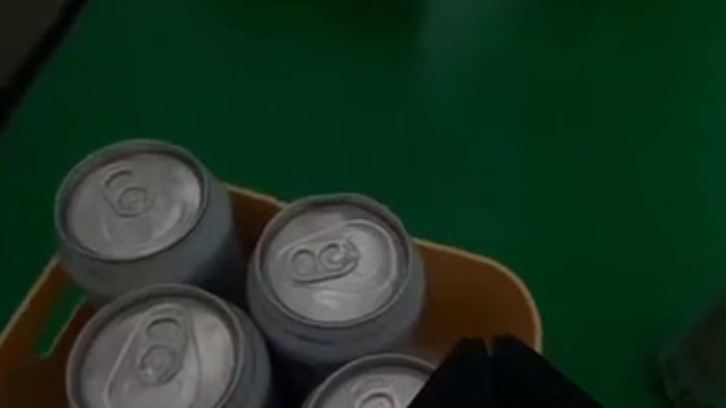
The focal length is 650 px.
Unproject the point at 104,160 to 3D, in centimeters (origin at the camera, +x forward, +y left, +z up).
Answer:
(25.3, 9.7, 1.6)

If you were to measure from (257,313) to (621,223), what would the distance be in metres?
0.259

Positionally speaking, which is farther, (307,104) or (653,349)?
(307,104)

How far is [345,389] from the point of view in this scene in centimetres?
20.3

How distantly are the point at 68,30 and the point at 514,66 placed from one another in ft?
1.075

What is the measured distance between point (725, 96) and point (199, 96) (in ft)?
1.224

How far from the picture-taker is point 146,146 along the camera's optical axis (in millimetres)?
256

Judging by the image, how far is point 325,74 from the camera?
467 mm

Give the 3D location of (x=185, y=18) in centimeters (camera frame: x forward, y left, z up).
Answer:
(50.3, 13.1, 13.7)

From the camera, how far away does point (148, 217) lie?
237 mm

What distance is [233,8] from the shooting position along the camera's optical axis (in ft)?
1.670

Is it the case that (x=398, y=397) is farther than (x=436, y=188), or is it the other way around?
(x=436, y=188)

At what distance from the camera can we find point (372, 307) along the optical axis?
0.710 feet

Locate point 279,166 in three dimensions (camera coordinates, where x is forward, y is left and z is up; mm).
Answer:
(419, 52, 23)

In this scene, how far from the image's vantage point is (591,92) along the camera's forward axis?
0.459 meters

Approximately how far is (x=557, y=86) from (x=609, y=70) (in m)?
0.045

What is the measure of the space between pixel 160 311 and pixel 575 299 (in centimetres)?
23.9

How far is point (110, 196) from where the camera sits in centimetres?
24.2

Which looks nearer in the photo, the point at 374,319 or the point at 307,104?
the point at 374,319

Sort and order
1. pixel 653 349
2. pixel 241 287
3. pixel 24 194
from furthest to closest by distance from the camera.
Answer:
1. pixel 24 194
2. pixel 653 349
3. pixel 241 287

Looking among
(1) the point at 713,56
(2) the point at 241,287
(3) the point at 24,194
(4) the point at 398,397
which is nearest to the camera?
(4) the point at 398,397

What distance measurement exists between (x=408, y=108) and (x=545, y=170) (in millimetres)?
102

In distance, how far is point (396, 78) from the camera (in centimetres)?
46.5
